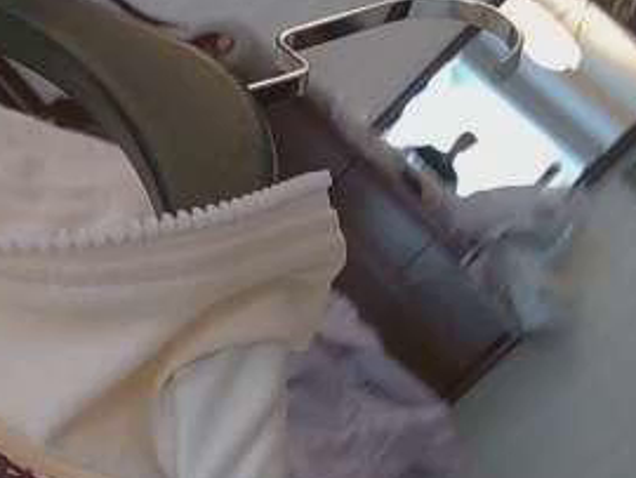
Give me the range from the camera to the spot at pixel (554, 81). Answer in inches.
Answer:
132.5 in
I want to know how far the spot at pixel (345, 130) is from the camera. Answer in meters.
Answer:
3.051 m
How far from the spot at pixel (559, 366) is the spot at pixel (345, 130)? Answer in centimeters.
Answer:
110.3 cm
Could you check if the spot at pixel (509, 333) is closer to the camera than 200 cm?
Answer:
no
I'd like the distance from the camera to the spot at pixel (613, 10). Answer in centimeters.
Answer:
334.2 cm
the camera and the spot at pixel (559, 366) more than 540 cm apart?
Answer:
no
